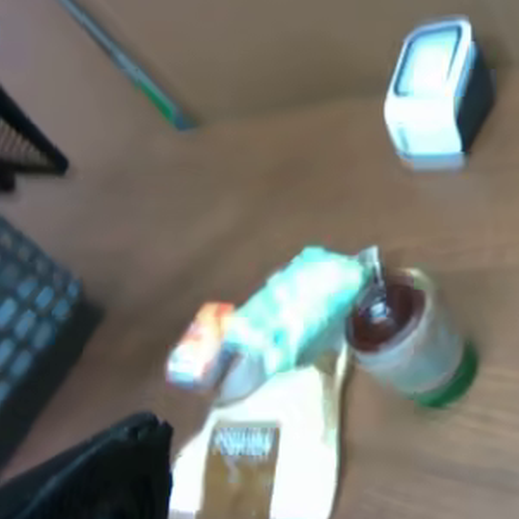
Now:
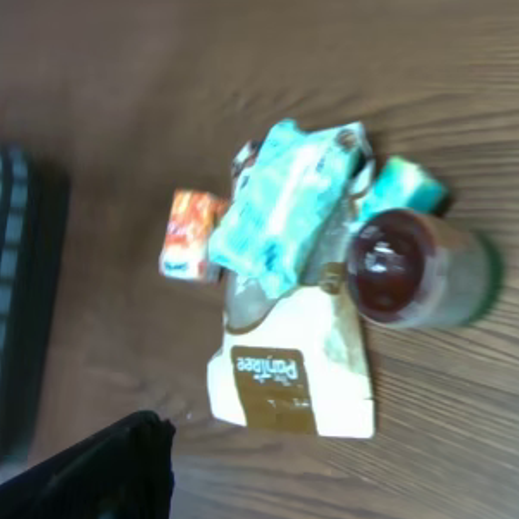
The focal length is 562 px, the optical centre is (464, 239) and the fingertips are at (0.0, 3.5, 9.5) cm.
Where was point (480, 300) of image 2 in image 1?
[455, 375]
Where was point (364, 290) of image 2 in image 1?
[358, 329]
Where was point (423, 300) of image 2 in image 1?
[406, 333]
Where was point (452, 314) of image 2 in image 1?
[430, 367]
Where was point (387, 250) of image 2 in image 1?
[381, 307]
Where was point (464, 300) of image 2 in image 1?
[442, 358]
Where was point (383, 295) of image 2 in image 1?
[373, 331]
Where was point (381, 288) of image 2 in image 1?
[373, 326]
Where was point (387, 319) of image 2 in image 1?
[372, 350]
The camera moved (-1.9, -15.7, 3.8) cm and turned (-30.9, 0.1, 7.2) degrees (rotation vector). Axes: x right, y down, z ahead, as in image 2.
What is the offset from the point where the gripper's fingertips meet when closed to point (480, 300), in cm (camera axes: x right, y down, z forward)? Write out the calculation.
In image 1: (455, 375)
Lens distortion: small
With the camera's turn undone = (455, 375) rotated by (30.9, -0.1, -7.2) degrees = (452, 65)
Shift in y = 65 - 300 = -235 px
Pixels from centre = 65 - 239 = -174 px
Depth = (focal length · move down - pixels from centre · move ahead) / shift = (562 · (-15.7) - (-174) · 3.8) / (-235) = (-8823.4 - (-661.2)) / (-235) = -8162.2 / (-235) = 34.7 cm
Right of the camera = (x - centre x) · depth / focal length = (480 - 464) · 34.7 / 562 = 1.0 cm
Down from the camera = (y - centre y) · depth / focal length = (300 - 239) · 34.7 / 562 = 3.8 cm
Offset = (right, down, depth) - fingertips = (1.0, 3.8, 34.7) - (0.0, 3.5, 9.5) = (1.0, 0.3, 25.2) cm
Is that point where the fingertips would close? no
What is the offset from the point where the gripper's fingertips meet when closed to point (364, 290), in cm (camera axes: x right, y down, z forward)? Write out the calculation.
In image 1: (358, 329)
Lens distortion: small
With the camera's turn undone = (358, 329) rotated by (30.9, -0.1, -7.2) degrees = (344, 29)
Shift in y = 29 - 290 = -261 px
Pixels from centre = 29 - 239 = -210 px
Depth = (focal length · move down - pixels from centre · move ahead) / shift = (562 · (-15.7) - (-210) · 3.8) / (-261) = (-8823.4 - (-798)) / (-261) = -8025.4 / (-261) = 30.7 cm
Right of the camera = (x - centre x) · depth / focal length = (364 - 464) · 30.7 / 562 = -5.5 cm
Down from the camera = (y - centre y) · depth / focal length = (290 - 239) · 30.7 / 562 = 2.8 cm
Offset = (right, down, depth) - fingertips = (-5.5, 2.8, 30.7) - (0.0, 3.5, 9.5) = (-5.5, -0.7, 21.2) cm
Is that point where the fingertips would close? no
